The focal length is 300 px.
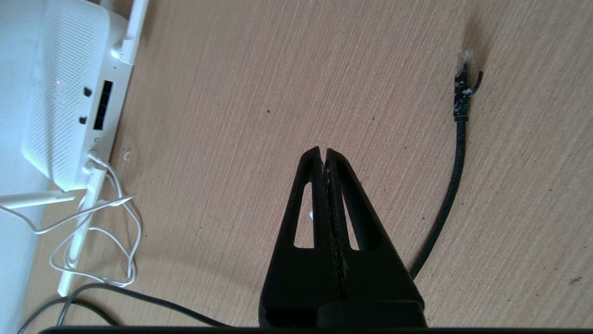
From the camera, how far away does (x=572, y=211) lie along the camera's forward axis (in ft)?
0.569

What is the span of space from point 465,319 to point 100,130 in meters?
0.375

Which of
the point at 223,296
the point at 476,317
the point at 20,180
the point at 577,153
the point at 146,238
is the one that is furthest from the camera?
the point at 20,180

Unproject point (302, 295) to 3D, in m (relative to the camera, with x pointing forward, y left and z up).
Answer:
(0.070, -0.001, -0.029)

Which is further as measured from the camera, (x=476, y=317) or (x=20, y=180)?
(x=20, y=180)

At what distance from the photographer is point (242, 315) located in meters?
0.276

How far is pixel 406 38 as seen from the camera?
0.206 m

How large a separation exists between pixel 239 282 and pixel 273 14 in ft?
0.771

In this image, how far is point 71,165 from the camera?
0.328m

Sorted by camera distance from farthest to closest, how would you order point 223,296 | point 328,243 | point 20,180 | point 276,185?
point 20,180 > point 223,296 > point 276,185 > point 328,243

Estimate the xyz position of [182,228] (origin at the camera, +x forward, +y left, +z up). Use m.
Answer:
(0.302, 0.114, -0.057)

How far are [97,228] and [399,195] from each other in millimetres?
318

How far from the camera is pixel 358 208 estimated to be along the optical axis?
0.099 m

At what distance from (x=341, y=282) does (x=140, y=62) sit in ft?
1.086

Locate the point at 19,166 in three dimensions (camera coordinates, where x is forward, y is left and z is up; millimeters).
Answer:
(383, 352, 7)

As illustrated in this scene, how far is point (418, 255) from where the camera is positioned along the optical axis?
211mm

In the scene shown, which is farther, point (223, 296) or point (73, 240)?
point (73, 240)

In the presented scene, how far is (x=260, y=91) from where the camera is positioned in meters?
0.257

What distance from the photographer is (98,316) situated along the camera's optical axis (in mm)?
368

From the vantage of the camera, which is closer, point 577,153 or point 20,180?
point 577,153

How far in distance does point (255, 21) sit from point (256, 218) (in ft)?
0.554

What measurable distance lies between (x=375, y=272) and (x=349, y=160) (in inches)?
6.15

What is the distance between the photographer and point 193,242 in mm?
297
